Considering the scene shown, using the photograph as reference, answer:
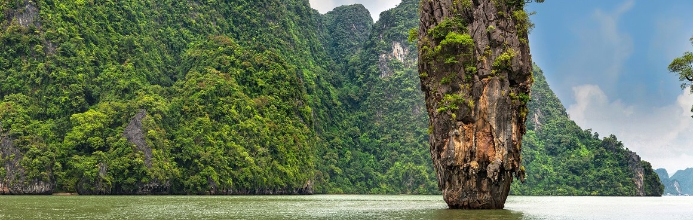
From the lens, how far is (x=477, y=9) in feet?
165

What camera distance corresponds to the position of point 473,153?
1899 inches

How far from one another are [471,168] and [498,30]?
951 cm

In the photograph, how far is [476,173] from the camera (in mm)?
48268

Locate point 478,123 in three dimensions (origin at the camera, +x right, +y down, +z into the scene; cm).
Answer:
(866, 88, 4829)

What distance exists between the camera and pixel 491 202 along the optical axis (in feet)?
163

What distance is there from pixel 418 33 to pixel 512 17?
23.5 feet

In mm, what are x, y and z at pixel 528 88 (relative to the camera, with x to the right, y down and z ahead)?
(12472, -1457, 50260)

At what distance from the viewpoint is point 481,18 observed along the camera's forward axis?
49.8 metres

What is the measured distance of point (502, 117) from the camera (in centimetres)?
4837

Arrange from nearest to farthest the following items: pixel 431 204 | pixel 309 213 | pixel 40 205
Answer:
pixel 309 213 → pixel 40 205 → pixel 431 204

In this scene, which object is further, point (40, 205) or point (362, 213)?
point (40, 205)

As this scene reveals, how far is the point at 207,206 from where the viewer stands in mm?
58746

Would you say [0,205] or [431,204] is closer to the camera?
[0,205]

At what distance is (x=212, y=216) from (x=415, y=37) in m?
20.7

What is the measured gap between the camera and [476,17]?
164 feet

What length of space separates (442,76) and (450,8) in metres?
4.85

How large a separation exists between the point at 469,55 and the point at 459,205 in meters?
10.2

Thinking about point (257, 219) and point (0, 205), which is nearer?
point (257, 219)

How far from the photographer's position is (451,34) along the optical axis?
48751mm

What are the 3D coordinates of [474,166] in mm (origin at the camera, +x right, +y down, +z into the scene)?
(8334, 3676, 48103)

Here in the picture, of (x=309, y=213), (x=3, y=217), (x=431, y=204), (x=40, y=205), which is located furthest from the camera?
(x=431, y=204)

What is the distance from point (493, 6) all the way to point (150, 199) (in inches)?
1656
